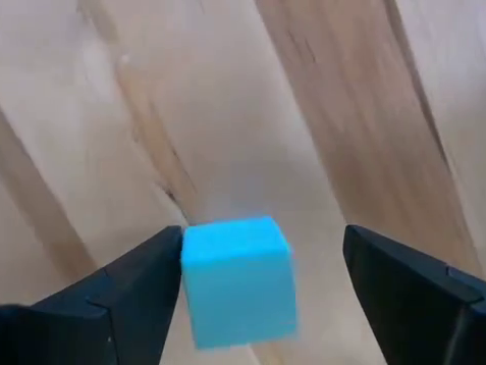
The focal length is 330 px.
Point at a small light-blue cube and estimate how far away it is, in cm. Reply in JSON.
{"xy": [238, 278], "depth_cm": 9.0}
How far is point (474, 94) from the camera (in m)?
0.119
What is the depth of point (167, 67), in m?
0.108
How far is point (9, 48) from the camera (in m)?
0.103
